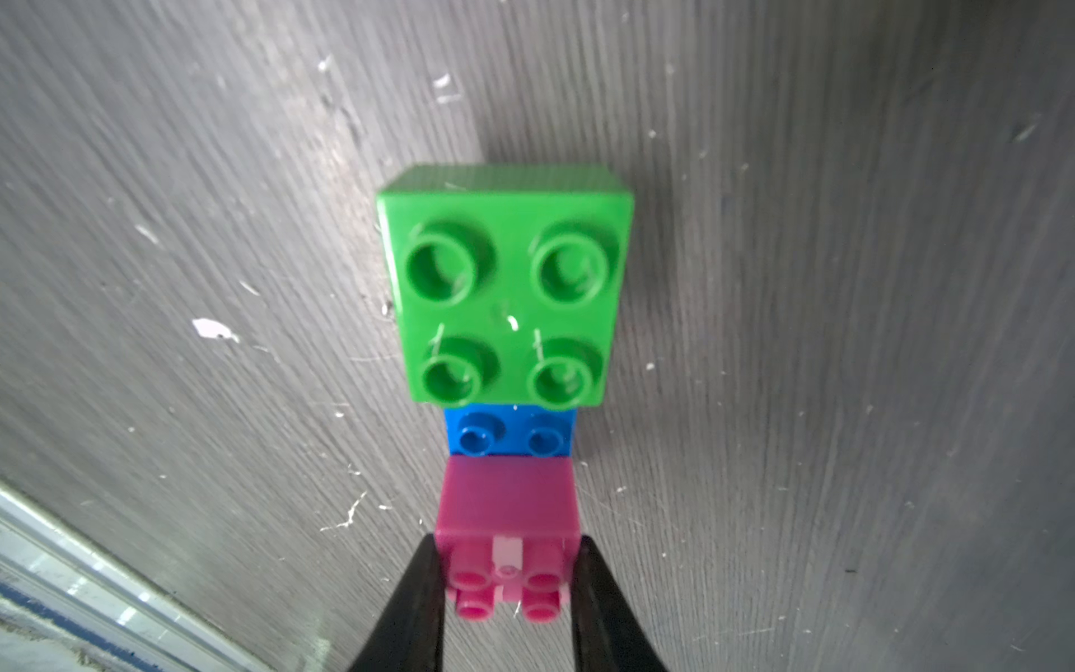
the blue brick @ <487, 428> camera distance (centimeters): 8.6
depth at the pink brick @ <509, 505> (centimeters): 8.5
the pink brick @ <509, 505> span across (centimeters): 3.1
